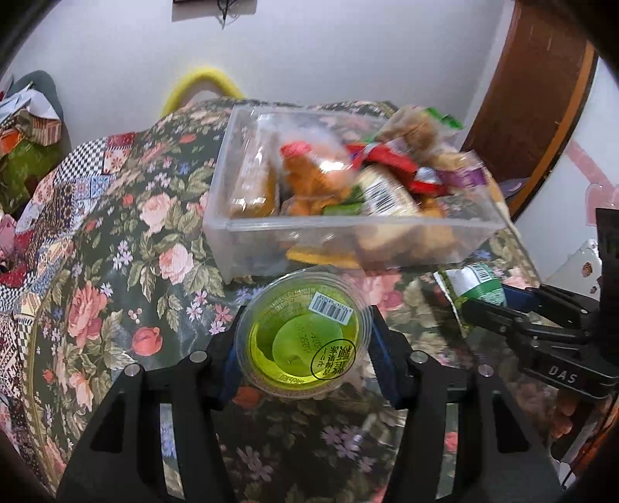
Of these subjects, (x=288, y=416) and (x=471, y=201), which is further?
(x=471, y=201)

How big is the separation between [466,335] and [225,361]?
0.173m

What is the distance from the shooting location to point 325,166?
147 millimetres

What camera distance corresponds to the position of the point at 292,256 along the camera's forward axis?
0.168 m

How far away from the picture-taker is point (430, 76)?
3.949 feet

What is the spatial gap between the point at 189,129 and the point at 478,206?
421 millimetres

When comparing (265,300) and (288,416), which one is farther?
(288,416)

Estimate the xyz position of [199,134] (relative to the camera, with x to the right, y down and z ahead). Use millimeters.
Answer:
(-164, -172, 295)

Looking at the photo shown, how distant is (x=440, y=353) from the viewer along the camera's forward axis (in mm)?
156

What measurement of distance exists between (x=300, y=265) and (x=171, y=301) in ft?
0.354

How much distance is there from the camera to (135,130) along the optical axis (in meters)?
0.935

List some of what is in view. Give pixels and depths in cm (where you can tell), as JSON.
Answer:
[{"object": "yellow curved handle", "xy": [200, 82], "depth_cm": 90.2}, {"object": "clear plastic bin", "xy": [387, 226]}]

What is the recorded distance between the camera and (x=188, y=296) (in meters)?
0.168

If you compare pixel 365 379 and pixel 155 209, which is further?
pixel 155 209

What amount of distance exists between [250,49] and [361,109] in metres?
0.886

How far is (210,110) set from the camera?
1.227 ft

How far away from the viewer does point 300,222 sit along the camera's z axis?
133mm

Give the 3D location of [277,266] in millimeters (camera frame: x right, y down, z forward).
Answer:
(-25, 12, 177)
